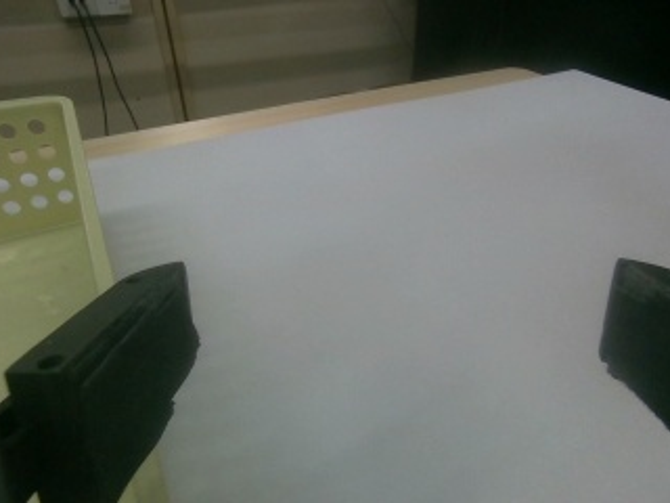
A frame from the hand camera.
**Pixel (243,466) or pixel (465,355): which one is farther away from the camera?**
pixel (465,355)

**how far apart pixel (507,395) and pixel (612,468)
Give it in metres. Round it. Digits only.**
0.05

**depth from camera for pixel (181,256)
Give it in metres. Round it. Digits only.**
0.29

